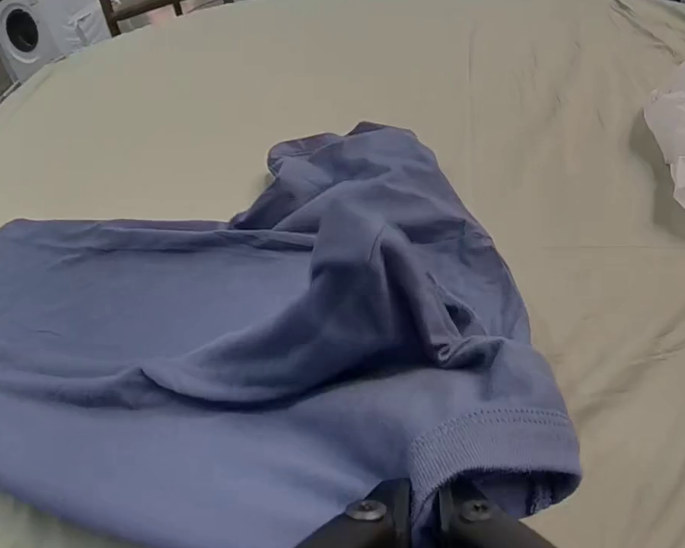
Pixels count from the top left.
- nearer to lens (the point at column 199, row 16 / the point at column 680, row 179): the point at column 680, row 179
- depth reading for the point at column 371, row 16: 0.696 m
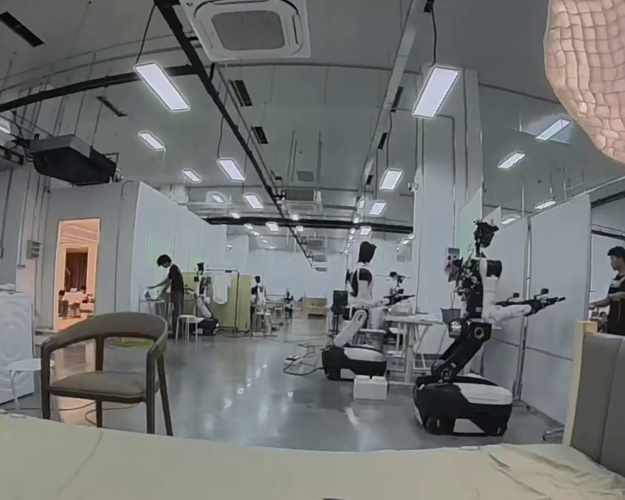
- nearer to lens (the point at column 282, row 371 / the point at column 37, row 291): the point at column 282, row 371
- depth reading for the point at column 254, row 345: 6.501 m
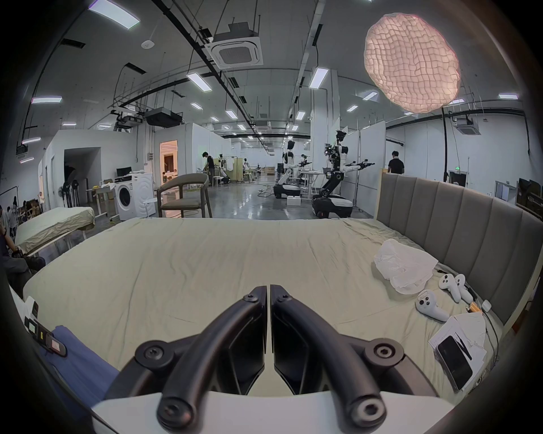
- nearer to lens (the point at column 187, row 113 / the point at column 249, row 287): the point at column 249, row 287
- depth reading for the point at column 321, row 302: 0.378 m
